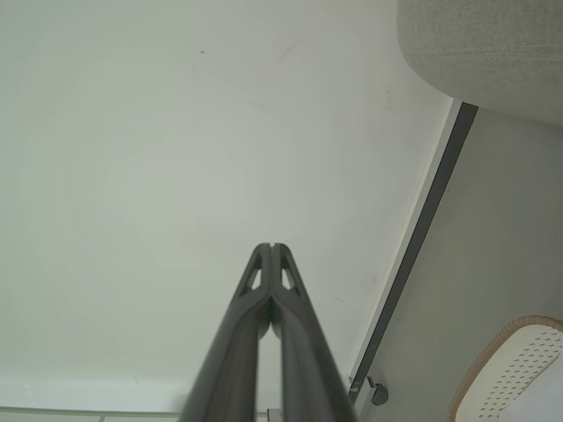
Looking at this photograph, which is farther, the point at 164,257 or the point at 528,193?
the point at 164,257

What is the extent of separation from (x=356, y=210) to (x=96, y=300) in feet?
2.546

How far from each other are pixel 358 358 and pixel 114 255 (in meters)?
0.867

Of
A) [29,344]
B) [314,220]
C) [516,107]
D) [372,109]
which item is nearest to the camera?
[516,107]

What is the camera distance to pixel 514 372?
40.3cm

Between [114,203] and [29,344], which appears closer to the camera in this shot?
[114,203]

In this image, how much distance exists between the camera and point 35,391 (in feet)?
3.117

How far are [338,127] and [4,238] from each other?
2.825ft

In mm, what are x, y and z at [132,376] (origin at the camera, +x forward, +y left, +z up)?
(952, 536, -591)

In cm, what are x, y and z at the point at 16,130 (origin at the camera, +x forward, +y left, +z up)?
(57.5, 55.6, 17.0)

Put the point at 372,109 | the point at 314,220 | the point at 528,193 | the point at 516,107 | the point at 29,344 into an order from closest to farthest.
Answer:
the point at 516,107 < the point at 528,193 < the point at 372,109 < the point at 314,220 < the point at 29,344

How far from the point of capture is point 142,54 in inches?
21.43

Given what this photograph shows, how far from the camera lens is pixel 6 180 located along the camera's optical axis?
616mm

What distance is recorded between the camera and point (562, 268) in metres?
0.439

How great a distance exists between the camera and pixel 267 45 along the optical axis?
22.00 inches

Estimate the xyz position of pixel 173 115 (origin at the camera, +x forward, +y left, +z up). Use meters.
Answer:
(0.597, 0.225, 0.196)

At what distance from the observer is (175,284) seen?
790 millimetres

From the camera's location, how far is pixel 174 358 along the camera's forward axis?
92.9 centimetres

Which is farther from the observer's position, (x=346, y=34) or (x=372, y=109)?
(x=372, y=109)

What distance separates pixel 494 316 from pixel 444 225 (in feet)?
0.800

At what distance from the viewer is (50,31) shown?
50.9cm

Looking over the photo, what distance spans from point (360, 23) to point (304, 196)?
1.186 ft

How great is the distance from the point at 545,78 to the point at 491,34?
0.170ft
